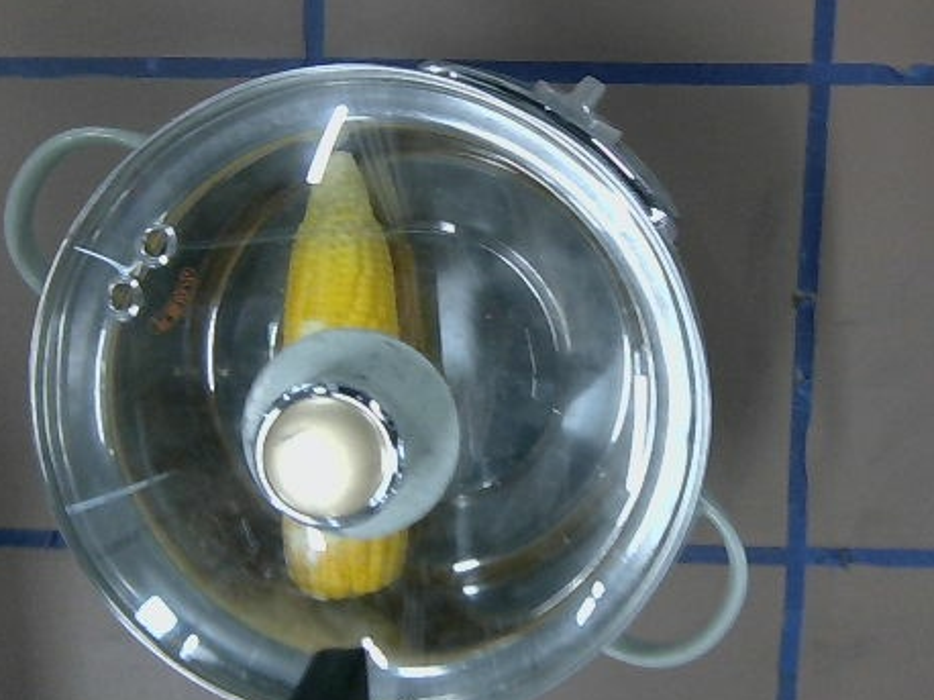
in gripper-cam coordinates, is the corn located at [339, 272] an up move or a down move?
Up from the camera's view.
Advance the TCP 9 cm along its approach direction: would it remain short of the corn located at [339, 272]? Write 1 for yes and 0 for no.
1
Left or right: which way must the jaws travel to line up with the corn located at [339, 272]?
Looks like left.
